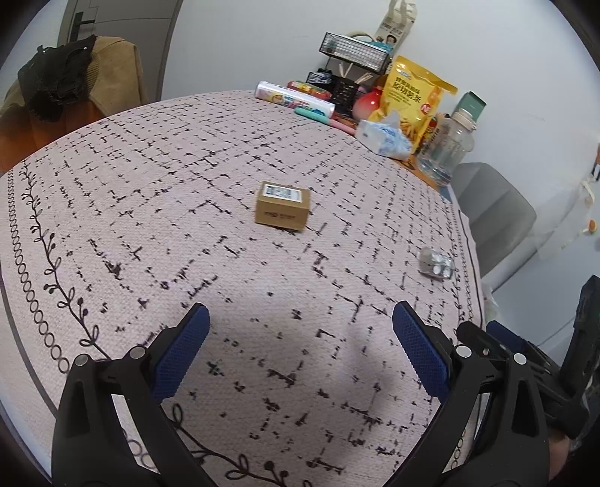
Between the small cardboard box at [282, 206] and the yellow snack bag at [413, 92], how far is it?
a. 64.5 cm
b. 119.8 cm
a
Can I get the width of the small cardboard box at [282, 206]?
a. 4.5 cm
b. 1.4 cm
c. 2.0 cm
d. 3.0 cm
a
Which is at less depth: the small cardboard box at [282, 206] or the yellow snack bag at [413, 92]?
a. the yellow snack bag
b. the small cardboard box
b
